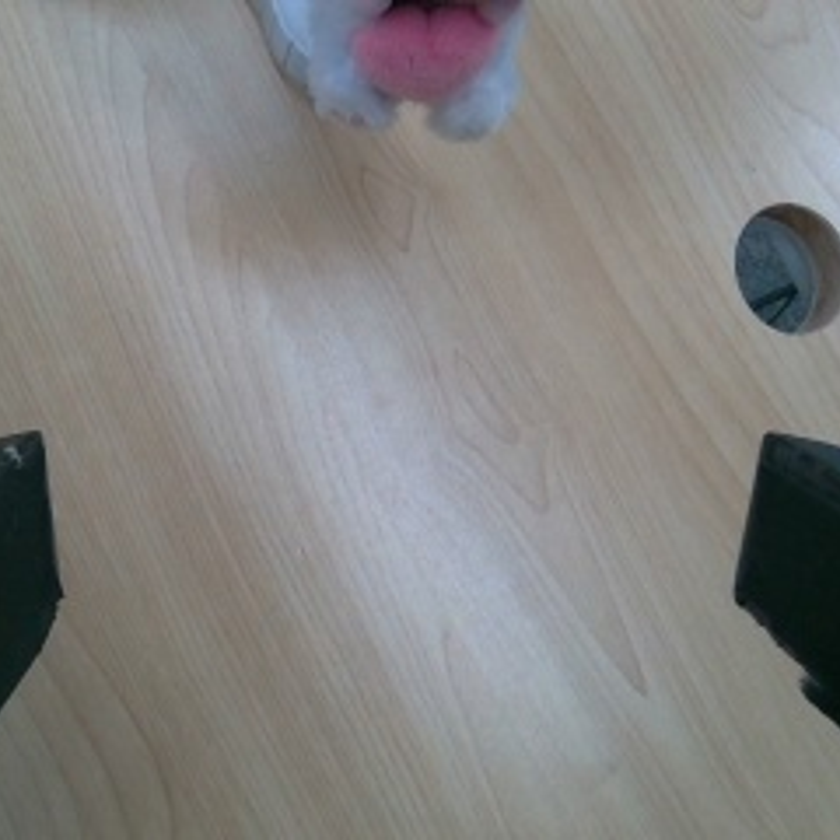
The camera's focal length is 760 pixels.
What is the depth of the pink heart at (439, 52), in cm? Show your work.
Physical span ~ 3.0 cm
Edges: (355, 57), (491, 50)
Span in pixels = sqrt((491 - 355)**2 + (57 - 50)**2) = 136 px
Distance from the camera = focal length * physical span / span in pixels = 760 * 3.0 / 136 = 16.8 cm
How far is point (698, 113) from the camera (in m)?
0.279
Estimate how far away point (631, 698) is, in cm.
25.8
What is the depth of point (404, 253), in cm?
25.4
